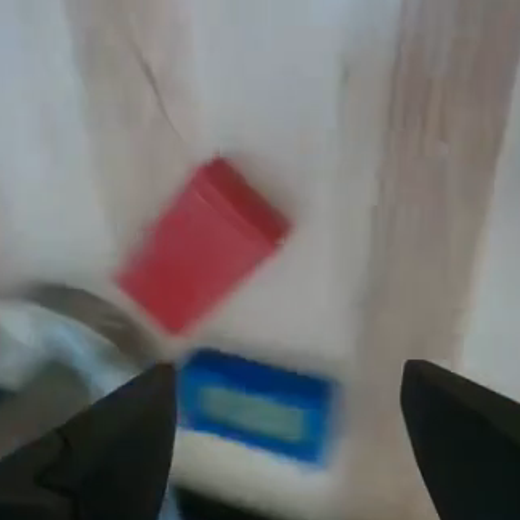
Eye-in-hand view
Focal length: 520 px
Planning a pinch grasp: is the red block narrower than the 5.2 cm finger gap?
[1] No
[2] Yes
2
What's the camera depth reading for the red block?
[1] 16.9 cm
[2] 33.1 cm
1
